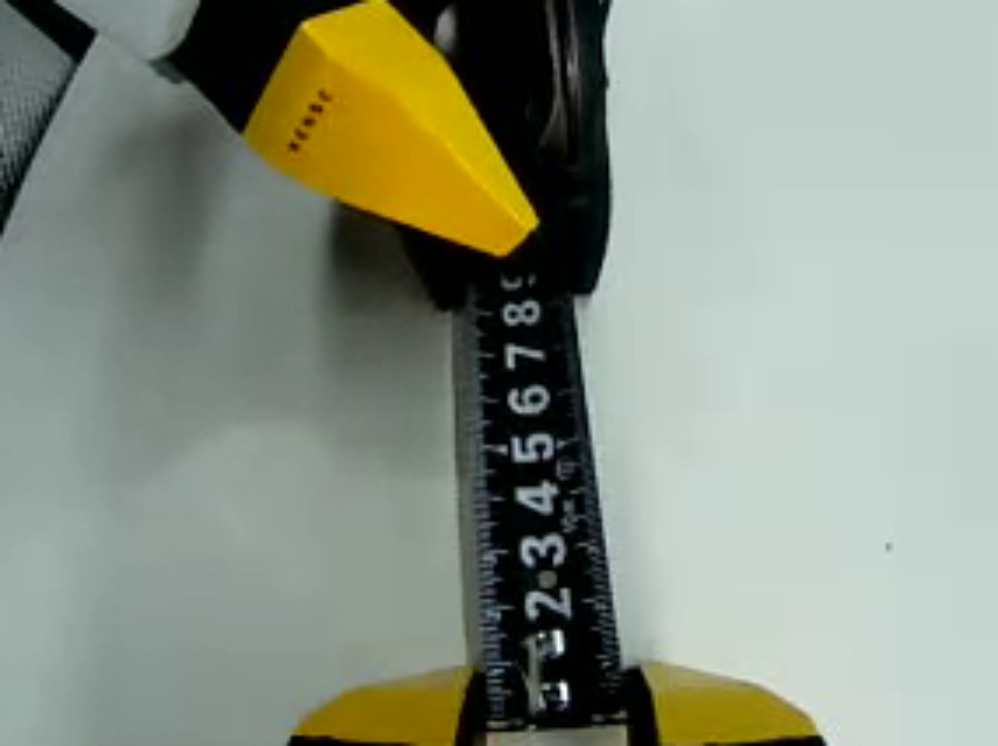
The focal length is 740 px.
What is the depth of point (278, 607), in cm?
13.6
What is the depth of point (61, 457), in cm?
15.7
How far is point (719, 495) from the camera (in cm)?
14.2
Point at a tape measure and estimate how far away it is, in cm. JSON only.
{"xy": [544, 614], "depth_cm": 11.9}
